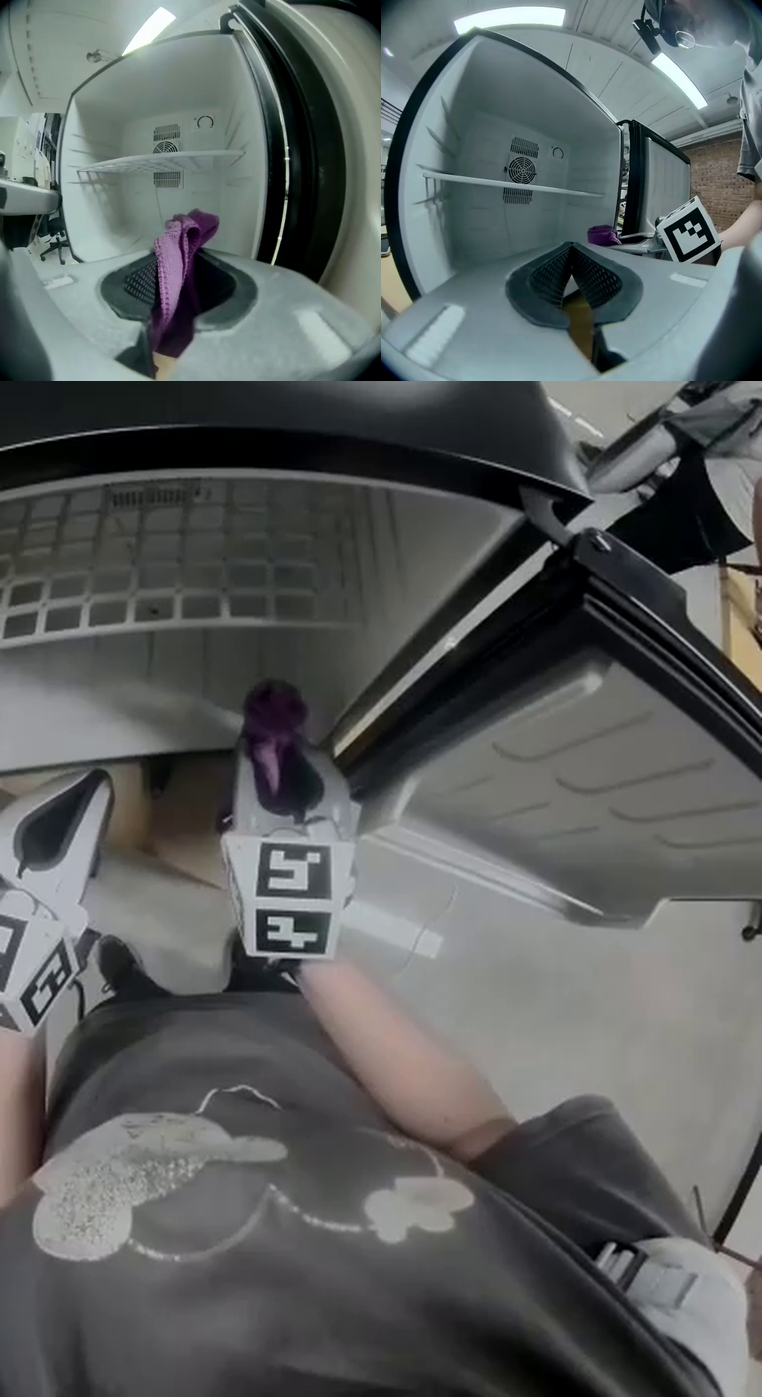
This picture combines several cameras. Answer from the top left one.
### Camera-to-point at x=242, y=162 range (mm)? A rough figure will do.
156

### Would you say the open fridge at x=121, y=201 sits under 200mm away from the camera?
no

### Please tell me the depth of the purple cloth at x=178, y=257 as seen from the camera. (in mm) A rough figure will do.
79

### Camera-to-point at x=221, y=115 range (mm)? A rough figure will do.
282

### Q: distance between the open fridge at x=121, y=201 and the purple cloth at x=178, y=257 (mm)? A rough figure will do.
368

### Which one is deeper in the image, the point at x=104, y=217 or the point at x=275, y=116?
point at x=104, y=217

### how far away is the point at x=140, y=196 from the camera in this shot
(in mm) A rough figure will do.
357

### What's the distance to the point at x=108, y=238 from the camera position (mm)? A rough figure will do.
274

